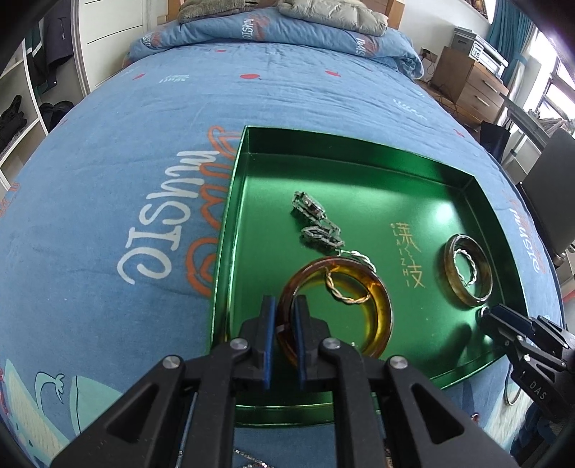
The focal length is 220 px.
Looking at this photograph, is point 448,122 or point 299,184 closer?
point 299,184

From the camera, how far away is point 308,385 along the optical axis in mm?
65

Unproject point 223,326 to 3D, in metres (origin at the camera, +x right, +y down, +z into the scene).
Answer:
(-0.034, 0.047, 0.115)

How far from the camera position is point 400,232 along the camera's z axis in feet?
0.579

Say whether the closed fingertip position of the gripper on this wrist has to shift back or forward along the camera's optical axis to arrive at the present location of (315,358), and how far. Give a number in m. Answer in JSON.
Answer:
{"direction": "back", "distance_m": 0.057}

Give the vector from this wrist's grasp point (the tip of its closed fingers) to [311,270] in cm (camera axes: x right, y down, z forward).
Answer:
(1.7, -1.8, 0.4)

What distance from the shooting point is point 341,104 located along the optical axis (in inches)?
12.71

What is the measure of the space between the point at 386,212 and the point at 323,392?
0.514 ft

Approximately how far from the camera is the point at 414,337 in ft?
0.430

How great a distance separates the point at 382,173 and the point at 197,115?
0.249 metres

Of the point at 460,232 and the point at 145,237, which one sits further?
the point at 460,232

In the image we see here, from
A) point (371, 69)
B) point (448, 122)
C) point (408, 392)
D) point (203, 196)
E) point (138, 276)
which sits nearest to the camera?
point (408, 392)

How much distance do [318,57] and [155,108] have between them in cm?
63.5

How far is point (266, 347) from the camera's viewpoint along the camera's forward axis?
76 millimetres

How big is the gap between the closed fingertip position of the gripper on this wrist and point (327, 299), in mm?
30

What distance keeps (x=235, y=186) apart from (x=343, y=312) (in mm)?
115

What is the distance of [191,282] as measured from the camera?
0.137 metres

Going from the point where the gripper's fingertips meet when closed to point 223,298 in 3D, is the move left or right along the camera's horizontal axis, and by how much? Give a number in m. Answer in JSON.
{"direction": "left", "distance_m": 0.034}

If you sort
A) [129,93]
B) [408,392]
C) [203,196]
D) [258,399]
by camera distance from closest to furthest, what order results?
[408,392], [258,399], [203,196], [129,93]

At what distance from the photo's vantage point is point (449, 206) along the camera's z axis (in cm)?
20.9

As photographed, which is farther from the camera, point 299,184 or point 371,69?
point 371,69

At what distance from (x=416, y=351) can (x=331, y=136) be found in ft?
0.641

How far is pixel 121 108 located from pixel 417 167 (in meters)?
0.505

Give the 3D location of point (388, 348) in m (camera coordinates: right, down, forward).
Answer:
(0.071, 0.072, 0.126)

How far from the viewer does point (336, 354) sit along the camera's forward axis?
0.235 feet

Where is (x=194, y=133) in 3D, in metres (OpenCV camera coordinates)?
(-0.107, -0.129, 0.224)

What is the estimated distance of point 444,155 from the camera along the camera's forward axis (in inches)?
11.65
